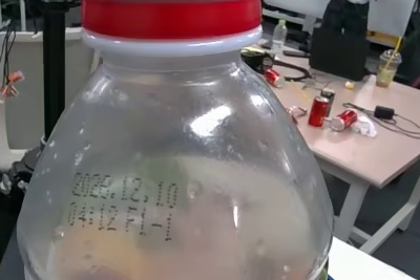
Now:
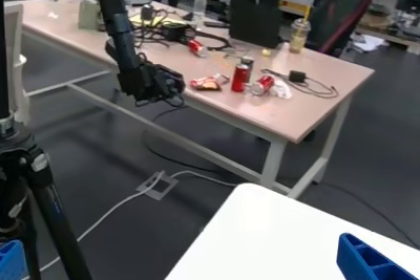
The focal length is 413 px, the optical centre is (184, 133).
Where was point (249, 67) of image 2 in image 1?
[329, 100]
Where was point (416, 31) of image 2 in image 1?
out of view
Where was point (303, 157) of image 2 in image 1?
[387, 201]
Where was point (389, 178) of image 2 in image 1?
out of view
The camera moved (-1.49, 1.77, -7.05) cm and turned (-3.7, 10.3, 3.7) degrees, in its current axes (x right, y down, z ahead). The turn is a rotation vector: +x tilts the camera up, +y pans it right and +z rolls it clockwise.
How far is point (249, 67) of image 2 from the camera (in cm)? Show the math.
Same point in image 1: (329, 100)
Lens distortion: small
Without the rotation = (329, 100) rotated by (3.7, -10.3, -3.7) degrees = (247, 68)
Parallax in x = 247 − 249 = -2 px, too small to triangulate
Depth by eye ≈ 161.4 cm
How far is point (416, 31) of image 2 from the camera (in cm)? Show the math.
Same point in image 1: out of view, so can't triangulate
Depth by eye ≈ 332.1 cm
